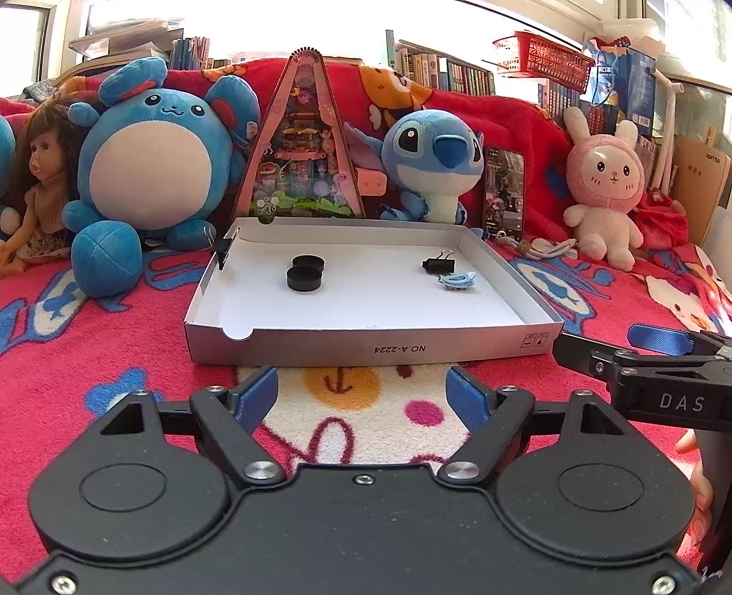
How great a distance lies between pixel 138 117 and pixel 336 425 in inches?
14.59

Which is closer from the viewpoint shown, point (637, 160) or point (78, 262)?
point (78, 262)

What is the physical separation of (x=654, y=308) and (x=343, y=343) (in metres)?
0.486

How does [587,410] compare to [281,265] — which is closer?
[587,410]

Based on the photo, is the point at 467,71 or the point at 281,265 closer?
the point at 281,265

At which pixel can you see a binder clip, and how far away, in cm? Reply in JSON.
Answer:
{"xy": [438, 264], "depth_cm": 38.4}

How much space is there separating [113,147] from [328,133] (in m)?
0.258

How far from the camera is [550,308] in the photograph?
0.923 ft

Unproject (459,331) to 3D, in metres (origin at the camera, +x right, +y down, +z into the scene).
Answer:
(0.069, 0.031, 0.240)

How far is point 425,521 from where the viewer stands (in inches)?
1.83

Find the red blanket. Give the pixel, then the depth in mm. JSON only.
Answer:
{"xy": [92, 357], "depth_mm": 198}

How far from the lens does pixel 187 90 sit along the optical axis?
34.7 centimetres

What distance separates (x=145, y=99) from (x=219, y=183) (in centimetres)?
14.8

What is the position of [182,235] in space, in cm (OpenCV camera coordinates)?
(-21.9, -6.4, 36.7)

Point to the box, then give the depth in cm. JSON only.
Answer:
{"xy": [373, 350], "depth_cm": 23.5}

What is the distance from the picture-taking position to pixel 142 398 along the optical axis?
0.083 meters

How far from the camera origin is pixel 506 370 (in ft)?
0.841

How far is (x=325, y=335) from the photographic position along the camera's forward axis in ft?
0.727

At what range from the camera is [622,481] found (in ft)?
0.146

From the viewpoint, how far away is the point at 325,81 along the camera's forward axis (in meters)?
0.340
